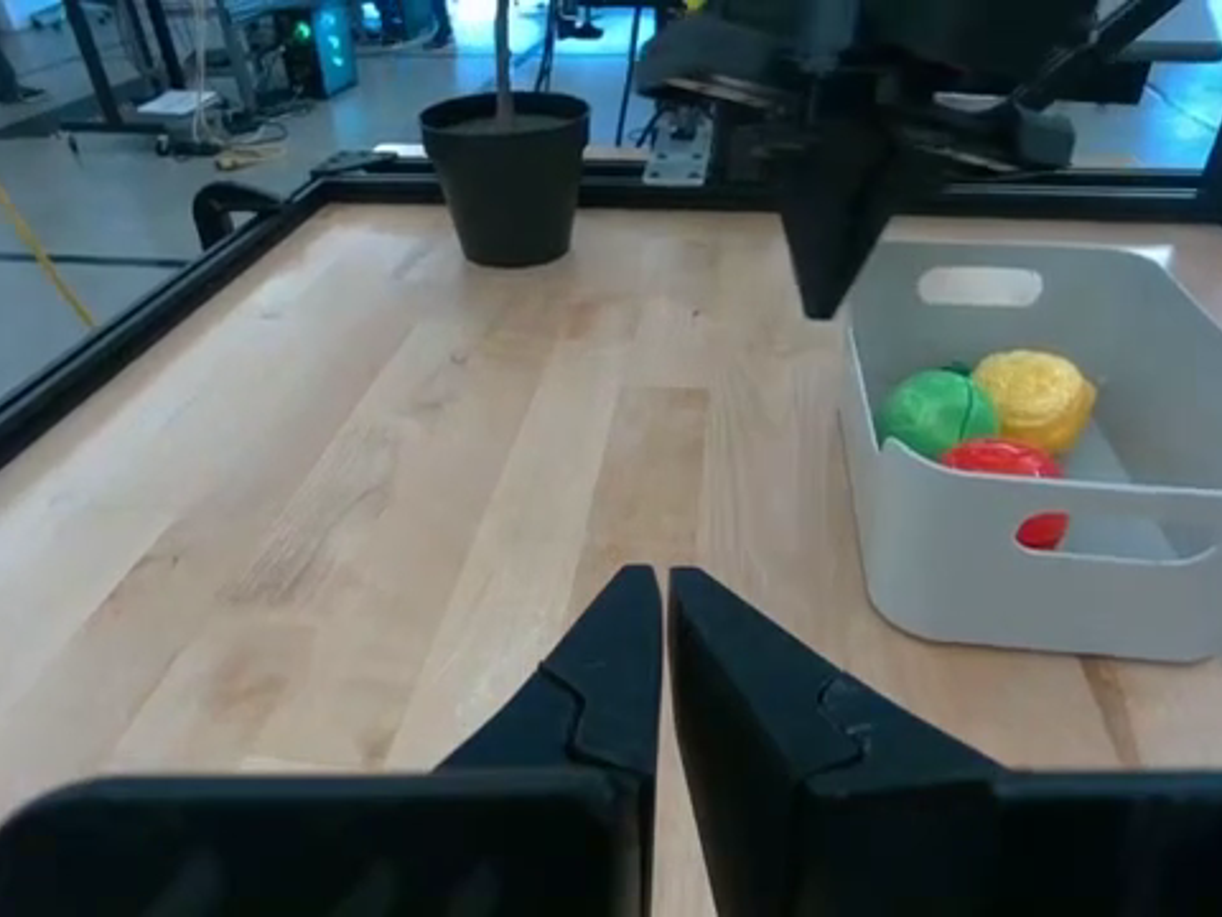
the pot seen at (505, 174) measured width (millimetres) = 100
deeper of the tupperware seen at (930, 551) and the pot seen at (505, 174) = pot
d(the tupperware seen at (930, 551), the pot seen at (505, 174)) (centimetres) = 39.3
